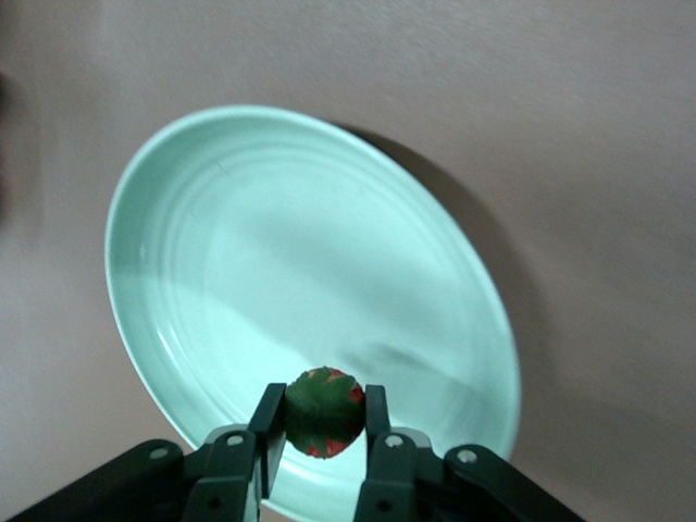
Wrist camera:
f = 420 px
In the real scene, the pale mint-green plate at 272,250 and the strawberry at 324,413 are separated by 0.078m, point to point.
As for the pale mint-green plate at 272,250 and the strawberry at 324,413, the farther away is the pale mint-green plate.
From point 45,494 to point 496,443 it is 0.496m.
Measured from the camera, point 276,198 is 0.177m away.
Seen from the camera, point 496,443 lies at a depth of 0.155m.
Depth comparison of point 355,435 and point 198,147: the farther is point 198,147.
Between point 57,70 and point 45,494, the one closer to the camera is point 57,70.
The camera sees point 291,210 at a depth of 0.177m.
